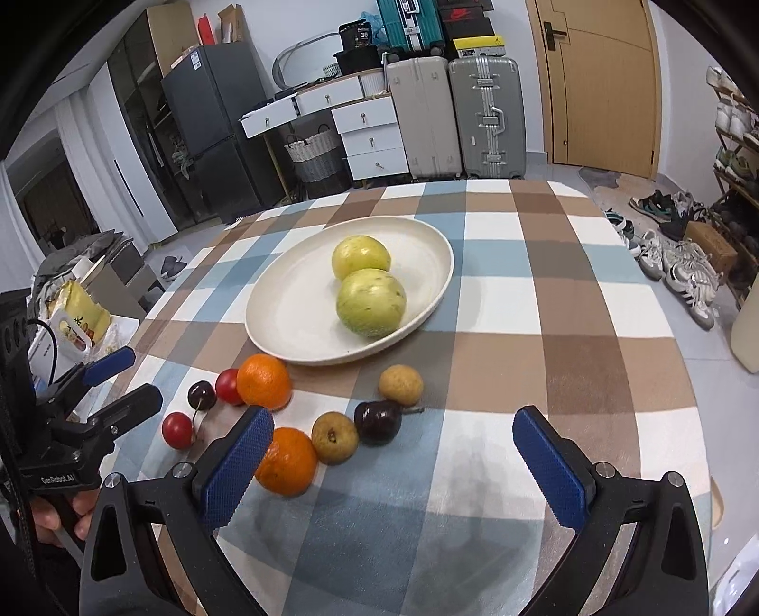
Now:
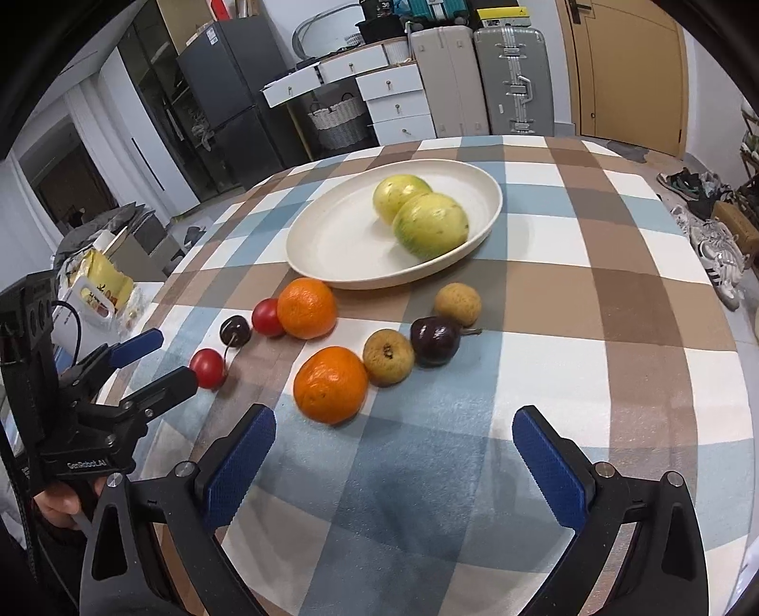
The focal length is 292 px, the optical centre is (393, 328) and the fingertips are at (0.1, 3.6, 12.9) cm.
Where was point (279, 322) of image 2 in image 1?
[239, 395]
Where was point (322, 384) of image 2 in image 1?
[275, 465]
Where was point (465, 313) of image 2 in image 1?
[406, 398]
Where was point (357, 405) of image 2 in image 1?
[308, 480]
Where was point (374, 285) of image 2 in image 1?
[323, 363]
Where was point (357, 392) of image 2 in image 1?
[307, 470]
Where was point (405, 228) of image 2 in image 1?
[343, 309]
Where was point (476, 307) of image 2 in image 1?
[416, 391]
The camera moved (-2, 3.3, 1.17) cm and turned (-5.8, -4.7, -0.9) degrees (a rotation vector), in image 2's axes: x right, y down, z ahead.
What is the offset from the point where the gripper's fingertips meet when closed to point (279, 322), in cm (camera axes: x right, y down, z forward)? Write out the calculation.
Same point in image 1: (239, 395)
Lens distortion: too large to triangulate
Estimated depth ≈ 20.6 cm
Right of the camera ≈ -8.5 cm
Down from the camera ≈ -0.4 cm
From the fingertips = (right, down, depth) − fingertips = (-8.5, -0.4, 20.6) − (0.1, 3.6, 12.9) = (-8.6, -4.0, 7.7) cm
Is that point where the fingertips would close? no
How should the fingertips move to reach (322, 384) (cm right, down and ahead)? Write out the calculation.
Same point in image 1: (275, 465)
Lens distortion: too large to triangulate
Estimated depth ≈ 14.3 cm
Right of the camera ≈ -3.6 cm
Down from the camera ≈ 2.9 cm
From the fingertips = (right, down, depth) − fingertips = (-3.6, 2.9, 14.3) − (0.1, 3.6, 12.9) = (-3.7, -0.7, 1.4) cm
Is that point where the fingertips would close? no
